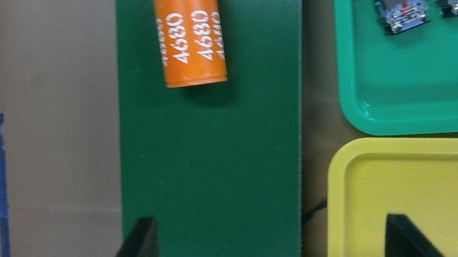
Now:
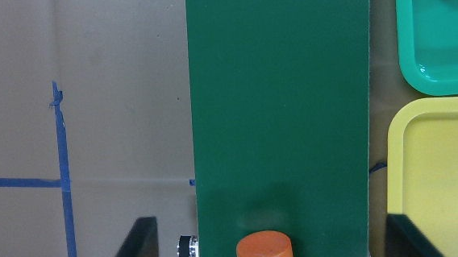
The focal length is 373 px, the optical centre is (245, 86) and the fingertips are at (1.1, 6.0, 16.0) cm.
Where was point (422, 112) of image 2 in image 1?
[364, 152]
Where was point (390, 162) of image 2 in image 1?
[329, 202]
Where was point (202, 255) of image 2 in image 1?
out of view
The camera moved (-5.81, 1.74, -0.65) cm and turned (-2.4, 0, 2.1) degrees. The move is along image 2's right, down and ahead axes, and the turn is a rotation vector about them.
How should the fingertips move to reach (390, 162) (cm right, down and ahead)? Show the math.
In image 1: (329, 202)
Lens distortion: small
Corrected for the turn = (329, 202) rotated by (2.4, 0, -2.1) degrees = (332, 182)
Disparity in x = 332 - 390 = -58 px
Pixels from centre = 332 - 245 = 87 px
Depth = (focal length · move right - pixels from centre · move ahead) / disparity = (373 · (-5.81) - 87 · (-0.65)) / (-58) = (-2167.13 - (-56.55)) / (-58) = -2110.58 / (-58) = 36.4 cm
Right of the camera = (x - centre x) · depth / focal length = (390 - 245) · 36.4 / 373 = 14.2 cm
Down from the camera = (y - centre y) · depth / focal length = (162 - 86) · 36.4 / 373 = 7.4 cm
Offset = (right, down, depth) - fingertips = (14.2, 7.4, 36.4) - (1.1, 6.0, 16.0) = (13.1, 1.4, 20.4) cm
Would closing now pinch that exact spot? no
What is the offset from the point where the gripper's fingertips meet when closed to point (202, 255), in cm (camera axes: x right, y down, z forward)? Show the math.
In image 1: out of view, so can't triangulate
Estimated depth ≈ 33.3 cm
Right of the camera = (x - centre x) · depth / focal length = (202 - 245) · 33.3 / 373 = -3.8 cm
Down from the camera = (y - centre y) · depth / focal length = (255 - 86) · 33.3 / 373 = 15.1 cm
Offset = (right, down, depth) - fingertips = (-3.8, 15.1, 33.3) - (1.1, 6.0, 16.0) = (-4.9, 9.1, 17.3) cm
Would closing now pinch that exact spot? no
